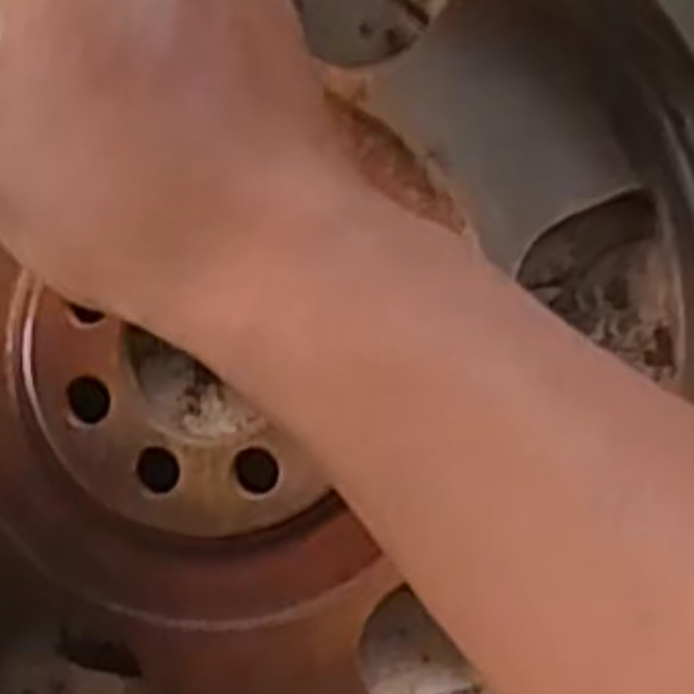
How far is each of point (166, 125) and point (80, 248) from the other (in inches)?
1.12

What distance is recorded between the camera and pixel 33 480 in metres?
0.382

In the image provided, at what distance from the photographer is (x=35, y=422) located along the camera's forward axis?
381 millimetres

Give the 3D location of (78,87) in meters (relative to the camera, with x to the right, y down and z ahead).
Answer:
(-0.050, -0.047, 0.238)

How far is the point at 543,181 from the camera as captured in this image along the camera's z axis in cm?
37.7

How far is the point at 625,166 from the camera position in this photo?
37.4 cm

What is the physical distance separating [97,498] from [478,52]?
0.554 ft

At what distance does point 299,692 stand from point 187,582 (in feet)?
0.155

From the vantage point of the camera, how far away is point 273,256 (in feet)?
0.759

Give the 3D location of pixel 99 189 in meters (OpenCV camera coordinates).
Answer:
(-0.046, -0.029, 0.239)

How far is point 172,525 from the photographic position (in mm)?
374

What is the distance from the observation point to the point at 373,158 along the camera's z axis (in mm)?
382

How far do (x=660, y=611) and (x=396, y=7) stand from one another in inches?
9.73

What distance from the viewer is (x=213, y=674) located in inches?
14.83

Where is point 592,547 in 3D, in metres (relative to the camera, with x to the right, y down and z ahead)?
(0.039, 0.033, 0.211)

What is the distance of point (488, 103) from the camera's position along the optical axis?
0.382 meters
